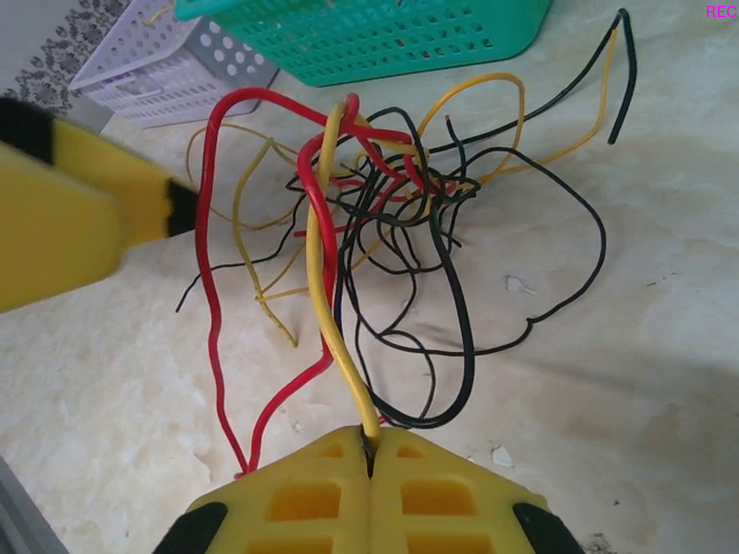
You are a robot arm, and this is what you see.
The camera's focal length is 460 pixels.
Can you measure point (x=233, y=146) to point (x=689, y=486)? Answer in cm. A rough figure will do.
39cm
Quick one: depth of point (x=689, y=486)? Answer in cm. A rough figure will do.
14cm
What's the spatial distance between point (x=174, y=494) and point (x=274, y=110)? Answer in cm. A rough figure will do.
31cm
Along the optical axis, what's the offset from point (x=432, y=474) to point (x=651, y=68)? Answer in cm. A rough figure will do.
14cm
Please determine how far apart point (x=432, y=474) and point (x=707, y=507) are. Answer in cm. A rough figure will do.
12cm
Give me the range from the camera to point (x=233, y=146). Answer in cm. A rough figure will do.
40cm
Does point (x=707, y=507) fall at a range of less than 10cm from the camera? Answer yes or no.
No
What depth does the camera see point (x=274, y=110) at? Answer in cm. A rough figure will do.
40cm
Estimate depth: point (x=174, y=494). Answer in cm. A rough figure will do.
25cm
